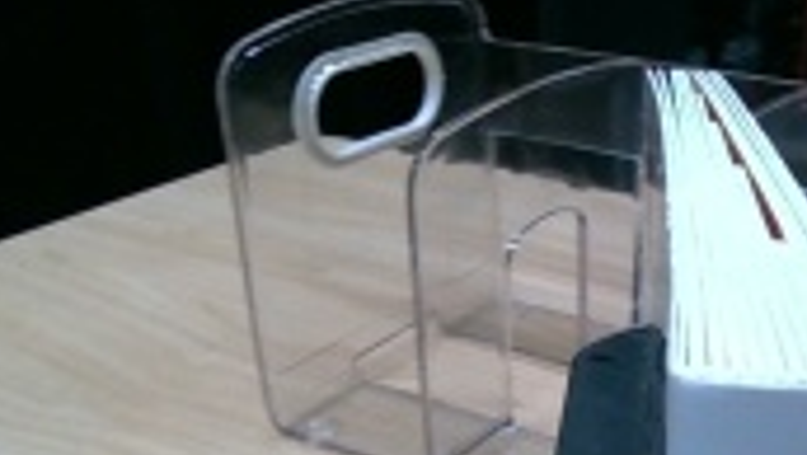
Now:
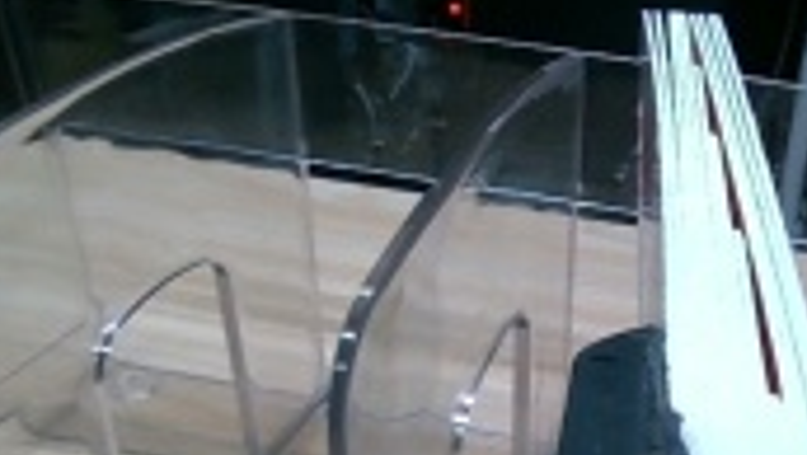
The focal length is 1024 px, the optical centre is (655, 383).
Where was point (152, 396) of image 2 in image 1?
[520, 318]
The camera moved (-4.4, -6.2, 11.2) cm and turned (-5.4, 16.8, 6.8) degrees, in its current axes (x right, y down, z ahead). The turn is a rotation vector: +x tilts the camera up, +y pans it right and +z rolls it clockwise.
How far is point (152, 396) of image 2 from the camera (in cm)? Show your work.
Match in image 1: (520, 318)
Lens distortion: small
With the camera's turn undone = (520, 318) rotated by (5.4, -16.8, -6.8) degrees = (176, 247)
Parallax in y = 247 - 396 = -149 px
Pixels from centre = 247 - 383 = -136 px
Depth = (focal length * move down - pixels from centre * move ahead) / parallax = (1024 * (-6.2) - (-136) * 11.2) / (-149) = (-6348.8 - (-1523.2)) / (-149) = -4825.6 / (-149) = 32.4 cm
